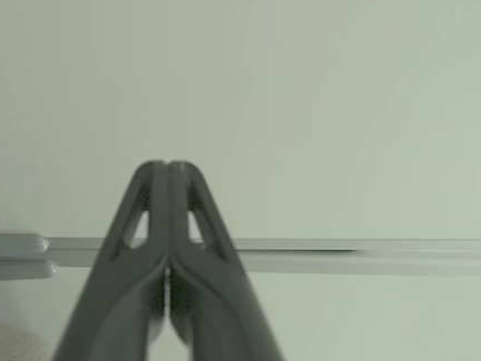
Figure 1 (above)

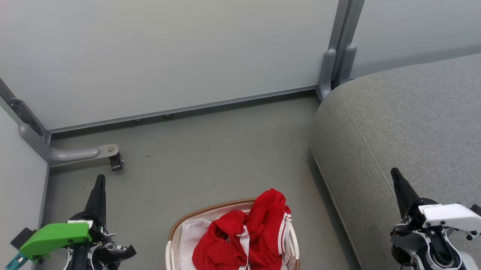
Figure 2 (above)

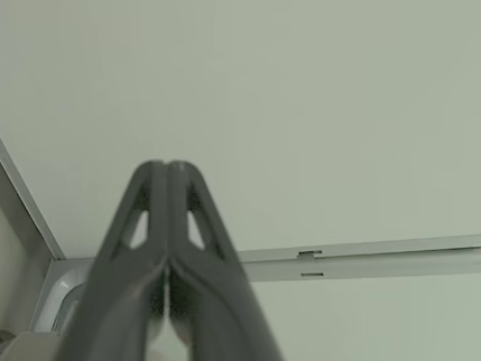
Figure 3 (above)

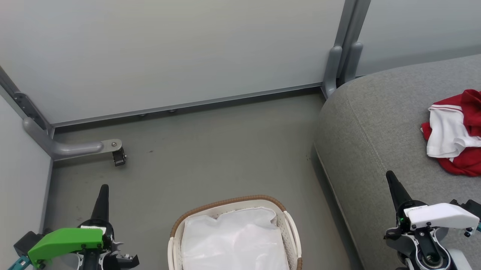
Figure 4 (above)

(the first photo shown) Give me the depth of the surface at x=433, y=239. Approx. 93.3 centimeters
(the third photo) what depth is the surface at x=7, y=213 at Approx. 85.1 centimeters
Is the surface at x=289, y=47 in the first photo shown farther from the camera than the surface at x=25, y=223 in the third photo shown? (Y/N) N
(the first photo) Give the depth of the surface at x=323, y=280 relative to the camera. Approx. 96.8 centimeters
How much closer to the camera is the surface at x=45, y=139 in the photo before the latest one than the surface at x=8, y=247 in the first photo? 12.2 centimeters
